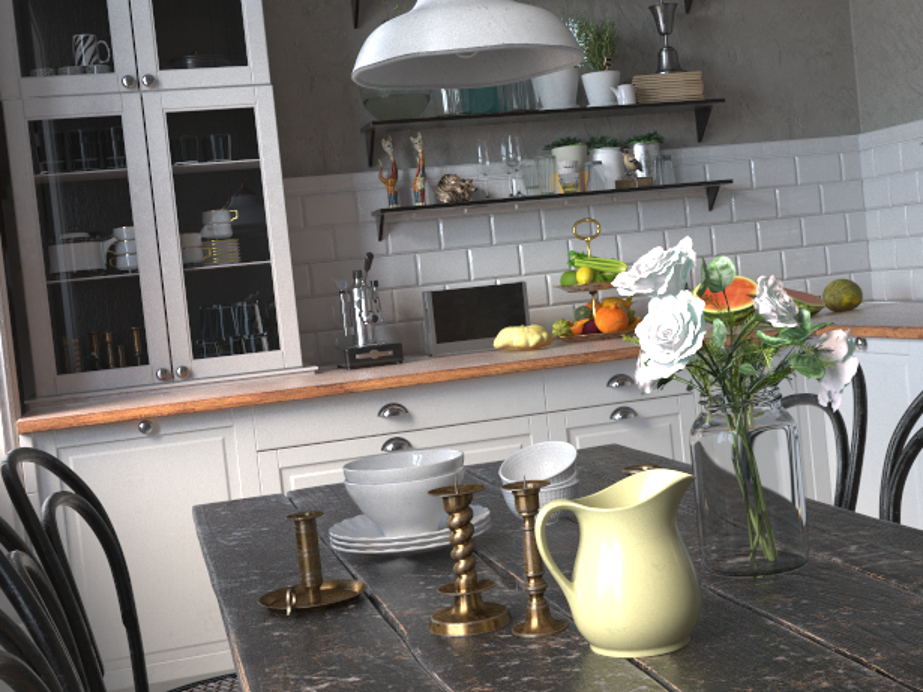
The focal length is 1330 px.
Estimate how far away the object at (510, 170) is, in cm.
475.9
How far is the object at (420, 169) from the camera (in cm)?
465.2
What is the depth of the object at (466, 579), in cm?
150.8
